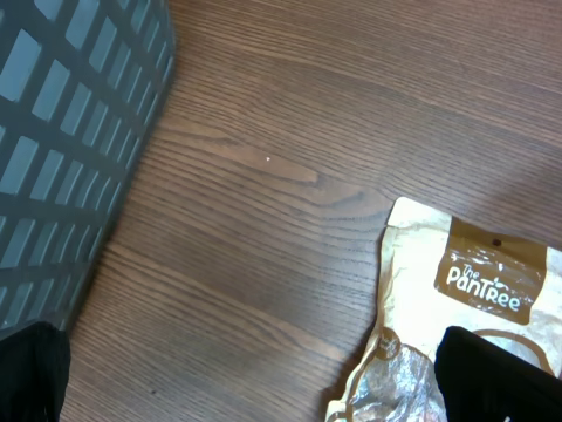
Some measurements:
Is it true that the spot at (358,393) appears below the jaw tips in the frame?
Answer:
yes
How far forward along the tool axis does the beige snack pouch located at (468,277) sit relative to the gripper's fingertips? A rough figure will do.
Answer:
~155 millimeters
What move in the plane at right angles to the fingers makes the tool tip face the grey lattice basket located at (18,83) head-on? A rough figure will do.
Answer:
89 millimeters to the left and 52 millimeters up
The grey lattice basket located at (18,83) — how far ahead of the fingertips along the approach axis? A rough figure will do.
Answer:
~86 millimeters
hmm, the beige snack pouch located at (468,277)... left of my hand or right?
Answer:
right
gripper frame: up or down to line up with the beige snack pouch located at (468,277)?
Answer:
down
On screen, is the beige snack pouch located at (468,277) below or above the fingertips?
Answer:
above
